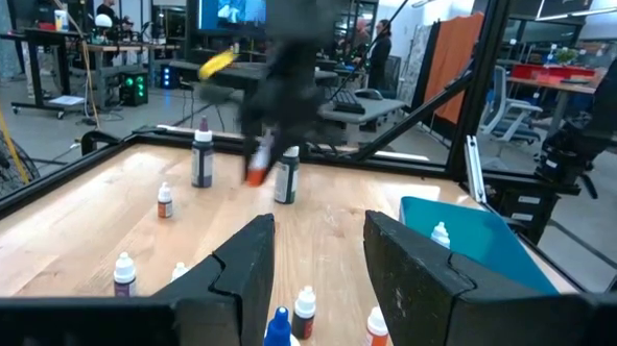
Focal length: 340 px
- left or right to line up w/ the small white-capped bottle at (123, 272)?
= left
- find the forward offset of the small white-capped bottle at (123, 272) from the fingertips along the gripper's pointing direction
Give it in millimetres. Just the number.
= 156
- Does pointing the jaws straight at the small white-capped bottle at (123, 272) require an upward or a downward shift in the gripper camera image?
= down
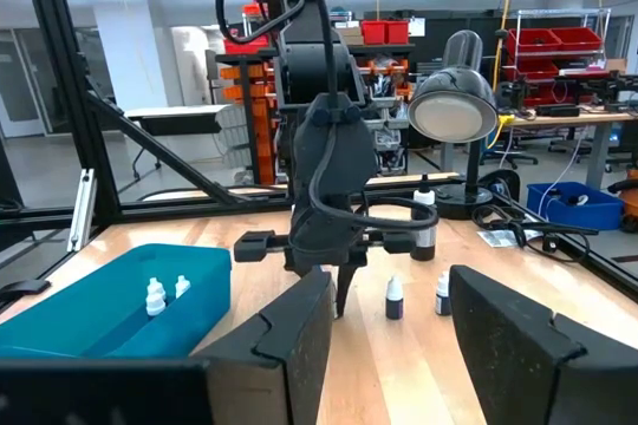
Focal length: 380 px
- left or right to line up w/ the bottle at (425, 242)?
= right
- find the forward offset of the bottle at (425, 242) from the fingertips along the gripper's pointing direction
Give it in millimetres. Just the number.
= 387
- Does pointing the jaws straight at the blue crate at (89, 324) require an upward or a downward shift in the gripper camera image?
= down
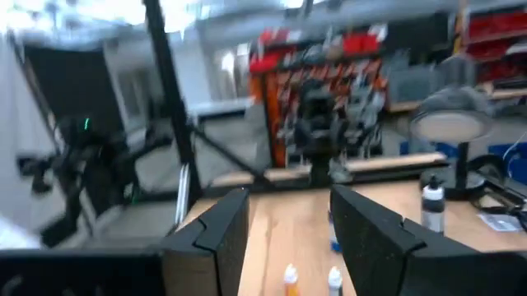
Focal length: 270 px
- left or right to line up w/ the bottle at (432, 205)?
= right
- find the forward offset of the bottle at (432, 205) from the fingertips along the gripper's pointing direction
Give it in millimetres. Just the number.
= 290
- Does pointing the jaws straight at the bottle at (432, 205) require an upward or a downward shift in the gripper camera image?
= down
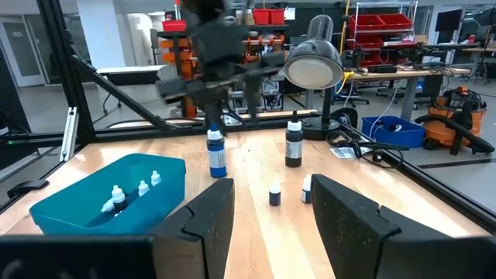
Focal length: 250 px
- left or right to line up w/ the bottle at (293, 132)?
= right
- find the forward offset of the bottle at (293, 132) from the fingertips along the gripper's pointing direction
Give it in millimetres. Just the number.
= 389
